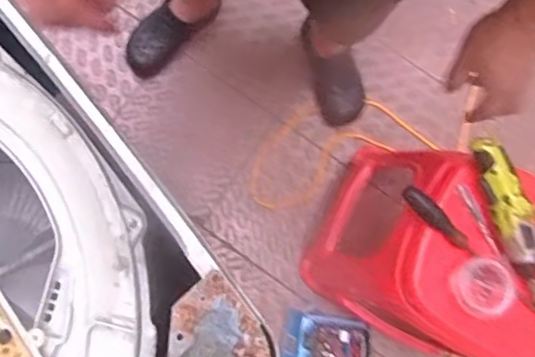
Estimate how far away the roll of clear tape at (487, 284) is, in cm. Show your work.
Opposite edges: (450, 287), (516, 287)
Real size ≈ 9.3 cm
Size in pixels = 516 − 450 = 66 px
Focal length ≈ 580 px
Depth = focal length × real size ÷ size in pixels = 580 × 9.3 ÷ 66 = 81.7 cm
